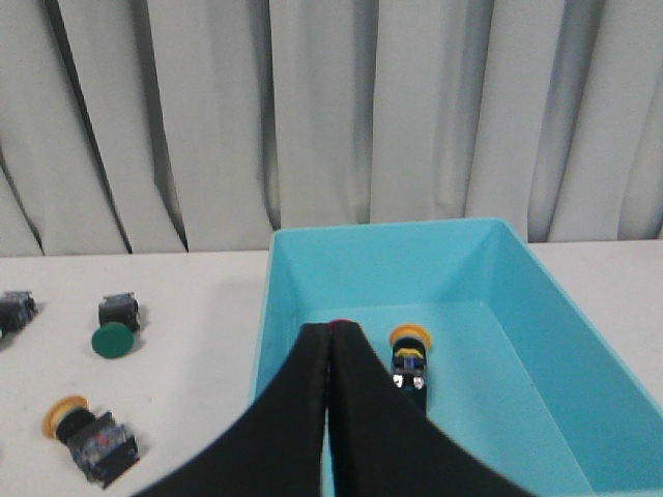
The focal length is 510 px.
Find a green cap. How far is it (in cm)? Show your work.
Pixel: (114, 339)
Opposite edges: (98, 354), (126, 326)
Span in the image = √((126 - 98)² + (354 - 326)²) = 40 px
Actual span ≈ 3.8 cm
Depth = focal length · actual span / span in the image = 510 · 3.8 / 40 = 48.5 cm
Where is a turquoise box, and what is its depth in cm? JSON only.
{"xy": [530, 390], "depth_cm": 44.6}
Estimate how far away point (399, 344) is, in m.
0.455
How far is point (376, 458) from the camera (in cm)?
6.4
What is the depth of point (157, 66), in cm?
56.5
